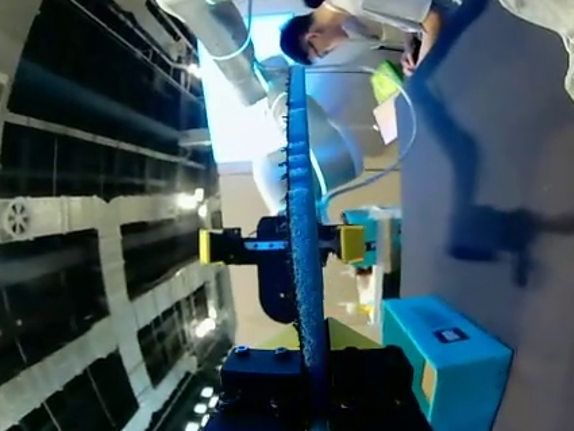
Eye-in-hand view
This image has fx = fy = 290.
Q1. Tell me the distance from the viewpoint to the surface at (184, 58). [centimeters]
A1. I'd estimate 577.7 centimeters.

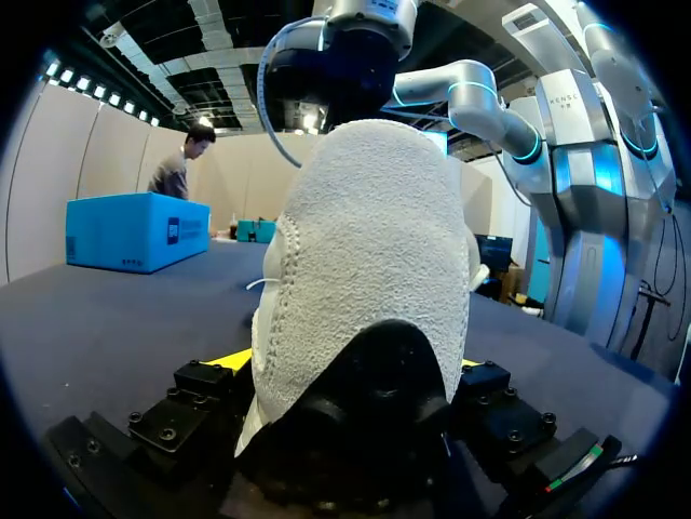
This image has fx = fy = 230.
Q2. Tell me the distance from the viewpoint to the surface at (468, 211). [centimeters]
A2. I'd estimate 245.3 centimeters.

